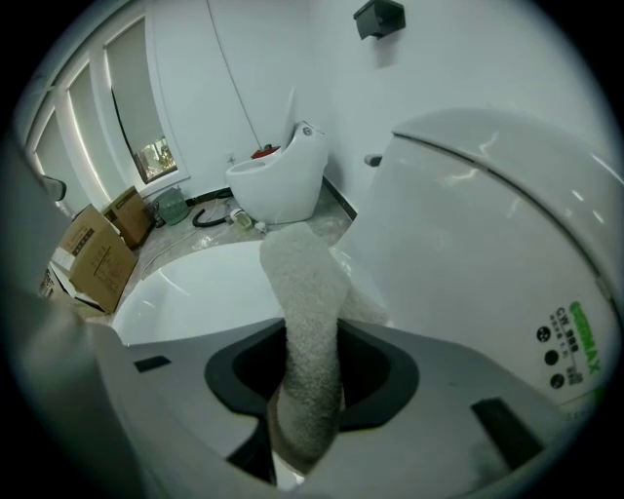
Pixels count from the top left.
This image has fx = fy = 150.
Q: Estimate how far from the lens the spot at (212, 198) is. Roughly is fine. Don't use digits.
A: One hundred fifty centimetres
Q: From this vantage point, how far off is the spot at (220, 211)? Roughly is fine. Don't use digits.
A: One hundred thirty centimetres
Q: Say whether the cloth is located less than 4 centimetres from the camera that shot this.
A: No
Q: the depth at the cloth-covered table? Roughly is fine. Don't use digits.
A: No cloth-covered table in view
